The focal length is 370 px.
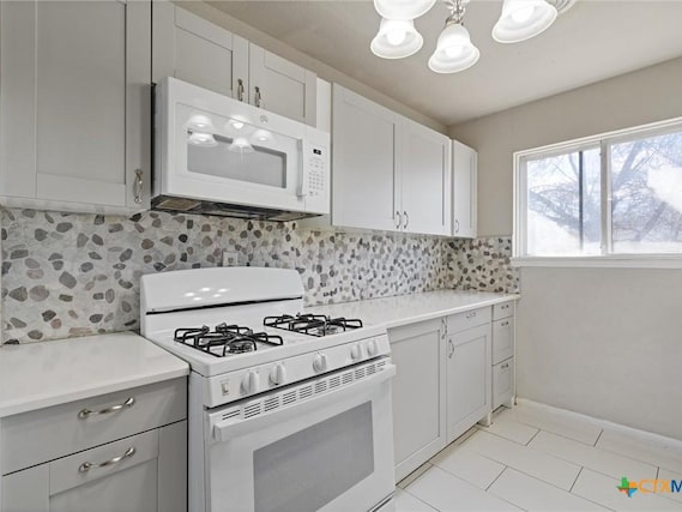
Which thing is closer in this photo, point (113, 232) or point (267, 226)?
point (113, 232)

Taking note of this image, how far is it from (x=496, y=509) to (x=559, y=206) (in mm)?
2198

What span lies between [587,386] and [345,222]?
217 cm

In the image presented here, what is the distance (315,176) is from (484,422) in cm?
210

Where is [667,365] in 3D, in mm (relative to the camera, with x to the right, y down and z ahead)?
(2064, 691, 2356)

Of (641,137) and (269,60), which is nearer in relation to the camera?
(269,60)

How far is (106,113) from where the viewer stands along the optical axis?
1271 millimetres

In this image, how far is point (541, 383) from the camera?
2.87 meters

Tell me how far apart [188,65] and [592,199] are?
9.21 ft

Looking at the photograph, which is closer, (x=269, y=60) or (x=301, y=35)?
(x=269, y=60)

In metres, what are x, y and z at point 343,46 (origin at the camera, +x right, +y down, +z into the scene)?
(0.01, -1.24, 2.16)

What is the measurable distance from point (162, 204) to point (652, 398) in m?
3.11

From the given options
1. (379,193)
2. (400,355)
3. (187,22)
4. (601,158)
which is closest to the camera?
(187,22)

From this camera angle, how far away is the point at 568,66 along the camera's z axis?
238cm

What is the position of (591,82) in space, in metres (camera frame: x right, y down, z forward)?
(1.77, -1.23, 2.62)

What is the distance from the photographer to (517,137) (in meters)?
3.04

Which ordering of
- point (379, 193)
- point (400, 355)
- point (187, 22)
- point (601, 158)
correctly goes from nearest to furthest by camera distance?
point (187, 22)
point (400, 355)
point (379, 193)
point (601, 158)

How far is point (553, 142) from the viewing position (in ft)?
9.30

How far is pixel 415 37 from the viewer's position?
1469mm

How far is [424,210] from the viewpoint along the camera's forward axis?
2.64 m

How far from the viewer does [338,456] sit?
4.65 feet

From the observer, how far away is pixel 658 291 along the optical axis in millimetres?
2381

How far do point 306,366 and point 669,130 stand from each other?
280cm
